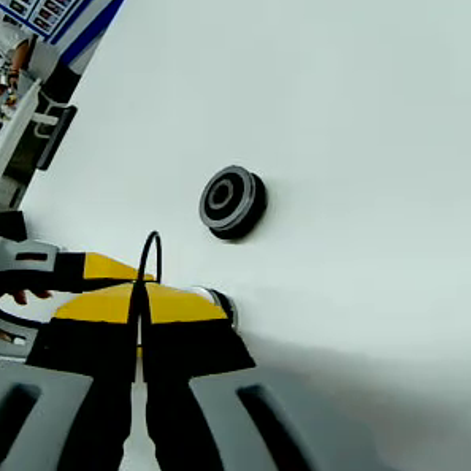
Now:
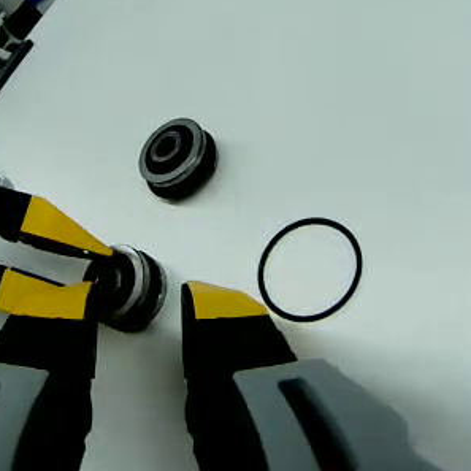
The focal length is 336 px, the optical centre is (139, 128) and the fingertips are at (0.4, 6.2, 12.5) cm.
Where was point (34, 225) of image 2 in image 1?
[94, 273]
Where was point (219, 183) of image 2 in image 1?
[273, 218]
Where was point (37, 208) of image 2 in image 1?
[94, 261]
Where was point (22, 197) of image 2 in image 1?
[80, 255]
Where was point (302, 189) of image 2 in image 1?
[343, 211]
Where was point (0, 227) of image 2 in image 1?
[68, 284]
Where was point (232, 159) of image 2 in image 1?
[281, 195]
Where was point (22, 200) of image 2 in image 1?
[80, 258]
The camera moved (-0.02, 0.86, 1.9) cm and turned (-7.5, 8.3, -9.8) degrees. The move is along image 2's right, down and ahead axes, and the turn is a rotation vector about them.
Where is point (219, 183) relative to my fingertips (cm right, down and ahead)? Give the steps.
Same point in image 1: (273, 218)
Lens distortion: too large to triangulate
Depth ≈ 16.6 cm
Right of the camera ≈ 4.1 cm
Down from the camera ≈ 2.8 cm
Offset = (right, down, depth) − fingertips = (4.1, 2.8, 16.6) − (0.4, 6.2, 12.5) = (3.7, -3.4, 4.1) cm
Is that point where the fingertips would close? no
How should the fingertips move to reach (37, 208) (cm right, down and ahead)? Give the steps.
Same point in image 1: (94, 261)
Lens distortion: small
With the camera's turn undone = (94, 261) rotated by (7.5, -8.3, 9.8) degrees = (28, 203)
Shift in x = 28 − 37 = -9 px, too small to triangulate
Depth ≈ 15.4 cm
Right of the camera ≈ -4.9 cm
Down from the camera ≈ 3.9 cm
Offset = (right, down, depth) − fingertips = (-4.9, 3.9, 15.4) − (0.4, 6.2, 12.5) = (-5.3, -2.3, 2.9) cm
Is that point where the fingertips would close? no
